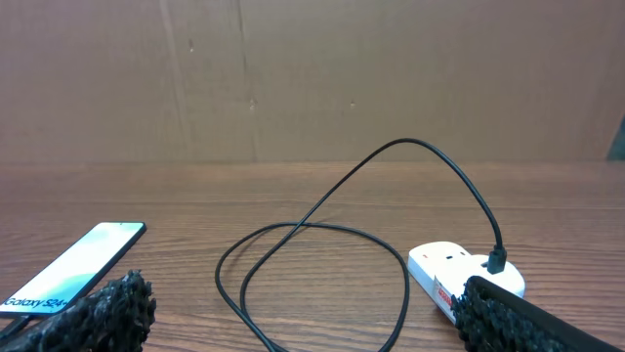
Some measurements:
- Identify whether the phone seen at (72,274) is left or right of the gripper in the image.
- Looks like left.
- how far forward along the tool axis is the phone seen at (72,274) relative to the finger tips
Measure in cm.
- About 20.7 cm, forward only.
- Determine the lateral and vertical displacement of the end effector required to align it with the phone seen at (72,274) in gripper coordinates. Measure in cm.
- The gripper should go 27.4 cm left and 18.3 cm down.
